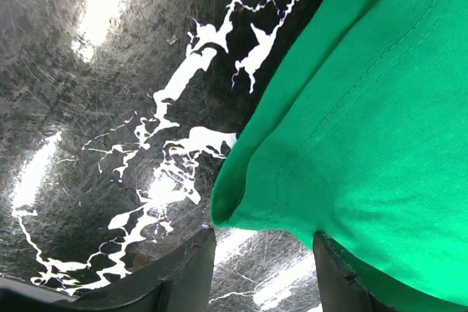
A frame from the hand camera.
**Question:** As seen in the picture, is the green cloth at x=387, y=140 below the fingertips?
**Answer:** no

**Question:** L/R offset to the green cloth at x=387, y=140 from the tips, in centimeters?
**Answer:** right: 5.0 centimeters

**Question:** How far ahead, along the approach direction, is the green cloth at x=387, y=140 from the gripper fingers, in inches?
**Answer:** 0.9 inches

